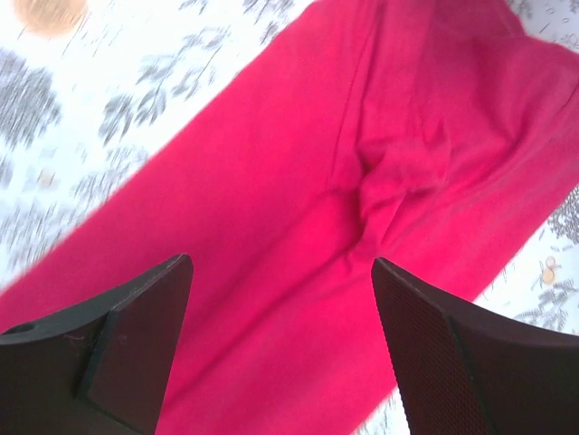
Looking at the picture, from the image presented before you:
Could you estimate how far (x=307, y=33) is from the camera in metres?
0.225

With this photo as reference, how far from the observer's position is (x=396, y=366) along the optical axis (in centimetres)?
11.6

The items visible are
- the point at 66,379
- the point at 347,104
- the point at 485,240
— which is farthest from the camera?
the point at 485,240

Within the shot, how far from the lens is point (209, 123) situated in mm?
217

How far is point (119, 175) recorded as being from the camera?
0.213 meters

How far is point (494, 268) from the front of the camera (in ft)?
0.845

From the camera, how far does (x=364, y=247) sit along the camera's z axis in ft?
0.727

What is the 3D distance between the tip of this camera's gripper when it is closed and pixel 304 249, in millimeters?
79

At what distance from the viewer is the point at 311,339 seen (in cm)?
22.9

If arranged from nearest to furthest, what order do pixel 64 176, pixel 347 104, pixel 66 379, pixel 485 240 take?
pixel 66 379 → pixel 64 176 → pixel 347 104 → pixel 485 240

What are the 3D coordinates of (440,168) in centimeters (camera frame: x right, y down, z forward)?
(9.8, -3.3, 21.9)

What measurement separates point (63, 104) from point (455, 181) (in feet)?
0.837

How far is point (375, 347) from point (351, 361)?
0.062 feet

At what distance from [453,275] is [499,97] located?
0.126 meters

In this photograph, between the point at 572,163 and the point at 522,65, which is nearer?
the point at 522,65

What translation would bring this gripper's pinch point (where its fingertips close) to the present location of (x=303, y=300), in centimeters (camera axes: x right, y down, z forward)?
(1.5, 3.3, 7.8)

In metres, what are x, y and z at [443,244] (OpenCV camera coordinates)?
(0.113, 0.016, 0.247)

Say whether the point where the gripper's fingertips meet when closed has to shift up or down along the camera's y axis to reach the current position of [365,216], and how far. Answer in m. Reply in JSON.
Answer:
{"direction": "up", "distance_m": 0.021}

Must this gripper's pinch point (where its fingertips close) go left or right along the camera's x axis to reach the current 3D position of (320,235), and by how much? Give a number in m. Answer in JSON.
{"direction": "right", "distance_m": 0.026}

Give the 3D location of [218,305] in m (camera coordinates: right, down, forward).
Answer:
(-0.039, 0.052, 0.219)

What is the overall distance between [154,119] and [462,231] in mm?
220

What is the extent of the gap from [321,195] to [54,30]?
0.612 ft

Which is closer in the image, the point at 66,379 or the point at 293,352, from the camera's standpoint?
the point at 66,379

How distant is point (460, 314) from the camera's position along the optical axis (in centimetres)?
8.4

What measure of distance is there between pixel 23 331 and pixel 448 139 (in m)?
0.240

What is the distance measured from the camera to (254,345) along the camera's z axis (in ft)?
0.732

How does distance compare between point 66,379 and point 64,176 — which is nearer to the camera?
point 66,379
